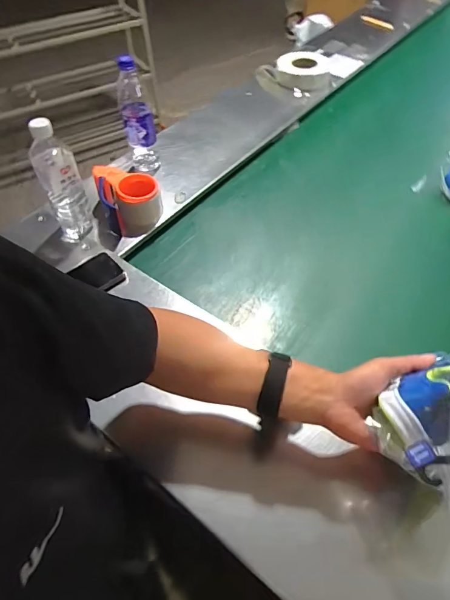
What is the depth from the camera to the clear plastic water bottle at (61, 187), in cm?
70.7
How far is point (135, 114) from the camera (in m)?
0.784
